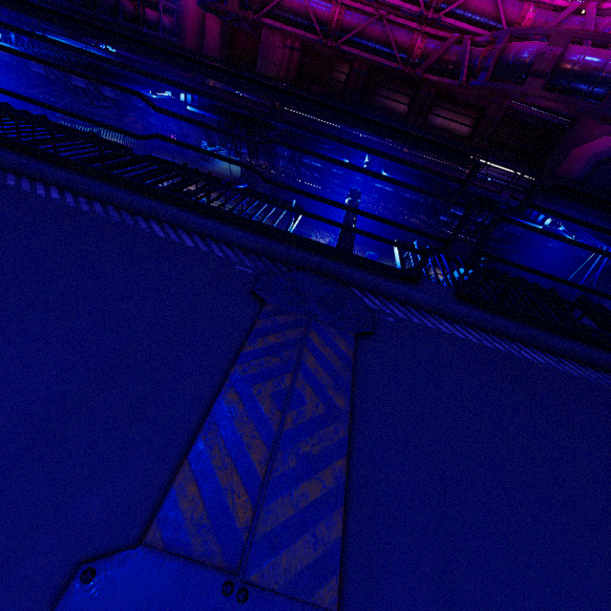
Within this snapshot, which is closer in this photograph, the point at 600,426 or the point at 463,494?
the point at 463,494

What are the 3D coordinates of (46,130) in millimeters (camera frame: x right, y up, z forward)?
(-4285, 2896, 5051)

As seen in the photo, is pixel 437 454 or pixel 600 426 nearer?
pixel 437 454

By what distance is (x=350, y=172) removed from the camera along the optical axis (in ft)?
47.4

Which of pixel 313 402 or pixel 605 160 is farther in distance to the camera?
pixel 605 160

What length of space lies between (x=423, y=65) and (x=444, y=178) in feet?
68.6

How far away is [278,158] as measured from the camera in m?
15.8

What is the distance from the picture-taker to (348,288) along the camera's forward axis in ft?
10.2

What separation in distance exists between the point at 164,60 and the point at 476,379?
3664 mm

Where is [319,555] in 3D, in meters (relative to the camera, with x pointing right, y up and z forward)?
(0.06, -1.02, 1.25)

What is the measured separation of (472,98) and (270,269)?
26394 millimetres

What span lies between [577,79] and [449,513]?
17.5 metres

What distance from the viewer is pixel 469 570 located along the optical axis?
138 centimetres

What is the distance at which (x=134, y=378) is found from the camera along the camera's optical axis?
168cm

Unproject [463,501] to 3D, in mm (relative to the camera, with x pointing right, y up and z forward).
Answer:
(843, -1047, 1631)

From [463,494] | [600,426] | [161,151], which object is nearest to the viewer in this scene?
[463,494]

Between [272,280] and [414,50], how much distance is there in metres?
22.2

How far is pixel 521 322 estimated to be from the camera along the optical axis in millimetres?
3236

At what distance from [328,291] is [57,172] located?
9.84 feet

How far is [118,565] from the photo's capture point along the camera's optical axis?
1066 millimetres

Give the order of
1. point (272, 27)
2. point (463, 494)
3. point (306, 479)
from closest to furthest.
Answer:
point (306, 479) → point (463, 494) → point (272, 27)

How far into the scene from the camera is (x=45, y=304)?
191 cm

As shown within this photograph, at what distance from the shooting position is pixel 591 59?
37.9 ft
